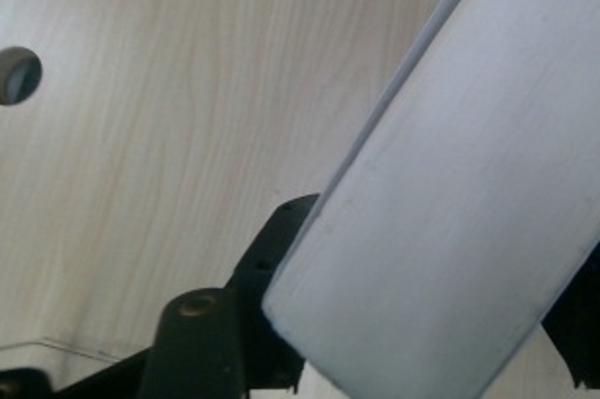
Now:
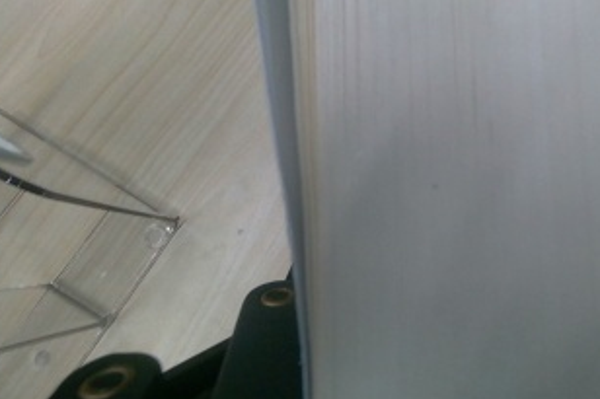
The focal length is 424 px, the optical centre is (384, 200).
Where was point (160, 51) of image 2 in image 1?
[167, 225]
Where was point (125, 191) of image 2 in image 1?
hidden
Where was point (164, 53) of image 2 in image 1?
[171, 225]
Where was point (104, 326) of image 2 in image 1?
out of view
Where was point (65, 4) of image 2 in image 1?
[71, 214]
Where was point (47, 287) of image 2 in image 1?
out of view
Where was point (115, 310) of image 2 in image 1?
out of view
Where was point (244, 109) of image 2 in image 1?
hidden
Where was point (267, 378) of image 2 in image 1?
on the gripper
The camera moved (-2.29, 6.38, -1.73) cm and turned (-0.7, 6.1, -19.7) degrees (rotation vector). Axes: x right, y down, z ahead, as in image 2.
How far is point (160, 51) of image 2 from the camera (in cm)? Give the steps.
Same point in image 1: (167, 225)
Lens distortion: small
Corrected for the turn = (167, 225) rotated by (0.7, -6.1, 19.7) degrees = (113, 134)
Disparity in y = 134 − 51 = 83 px
Pixels from centre = 134 − 200 = -66 px
Depth = (focal length × move down − pixels from centre × move ahead) ÷ disparity = (424 × 6.38 − (-66) × (-1.73)) ÷ 83 = (2705.12 − 114.18) ÷ 83 = 2590.94 ÷ 83 = 31.2 cm
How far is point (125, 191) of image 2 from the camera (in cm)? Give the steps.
Same point in image 1: hidden, so can't triangulate
Depth by eye ≈ 29.3 cm
